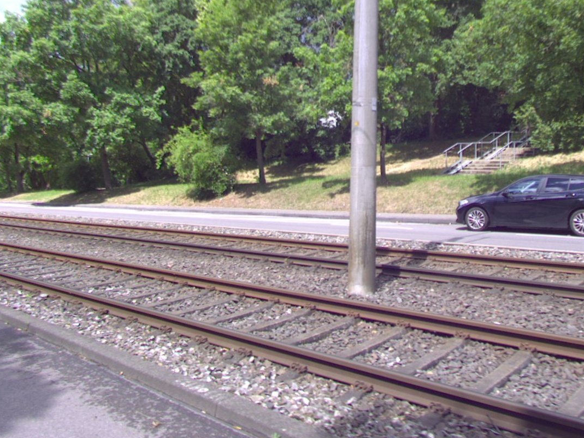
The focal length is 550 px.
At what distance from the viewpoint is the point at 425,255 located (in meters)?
9.42

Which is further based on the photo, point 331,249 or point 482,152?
point 482,152

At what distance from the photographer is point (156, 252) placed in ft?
39.4

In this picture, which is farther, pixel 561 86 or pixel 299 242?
pixel 561 86

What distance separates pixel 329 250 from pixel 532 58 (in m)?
8.72

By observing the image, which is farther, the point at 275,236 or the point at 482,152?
the point at 482,152

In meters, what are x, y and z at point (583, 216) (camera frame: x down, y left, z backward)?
(-0.03, -6.62, -11.77)

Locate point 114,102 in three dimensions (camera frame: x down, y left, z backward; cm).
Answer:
(-690, 1066, -3413)

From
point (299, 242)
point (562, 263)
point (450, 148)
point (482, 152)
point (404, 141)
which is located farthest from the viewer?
point (404, 141)

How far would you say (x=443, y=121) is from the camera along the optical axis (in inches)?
1470

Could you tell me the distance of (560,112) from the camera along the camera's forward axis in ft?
48.5

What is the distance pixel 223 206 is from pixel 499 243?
58.8 ft

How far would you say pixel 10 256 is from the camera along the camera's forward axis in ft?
40.1

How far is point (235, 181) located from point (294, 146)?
10051 mm

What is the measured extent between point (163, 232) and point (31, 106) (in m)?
21.6

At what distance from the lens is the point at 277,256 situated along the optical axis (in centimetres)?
995

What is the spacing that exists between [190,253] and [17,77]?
29.6m

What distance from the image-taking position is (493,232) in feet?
42.8

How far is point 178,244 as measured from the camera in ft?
40.2

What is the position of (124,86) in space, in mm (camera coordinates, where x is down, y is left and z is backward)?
(-8825, 11232, -37936)

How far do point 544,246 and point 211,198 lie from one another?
20.6 meters

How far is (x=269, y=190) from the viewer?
88.4 ft

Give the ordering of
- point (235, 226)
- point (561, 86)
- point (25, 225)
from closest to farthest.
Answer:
1. point (561, 86)
2. point (235, 226)
3. point (25, 225)
